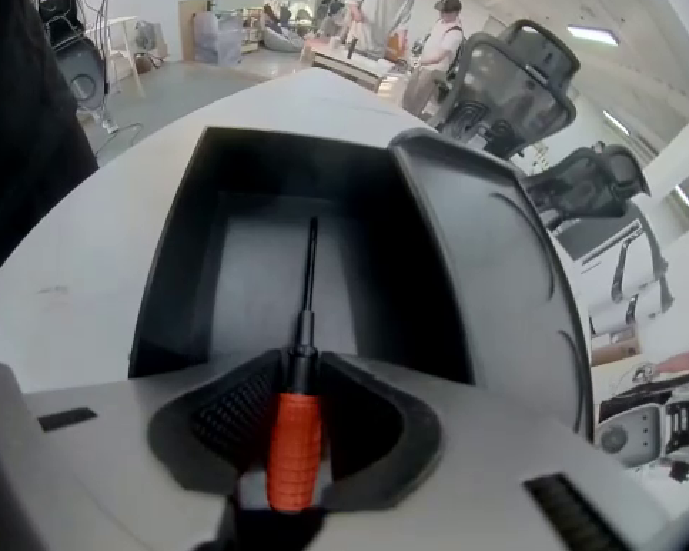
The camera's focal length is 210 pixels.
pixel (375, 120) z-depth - 26 cm
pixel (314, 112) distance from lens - 22 cm
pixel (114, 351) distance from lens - 8 cm
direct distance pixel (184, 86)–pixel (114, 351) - 240 cm
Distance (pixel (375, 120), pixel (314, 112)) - 9 cm
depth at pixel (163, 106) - 99 cm
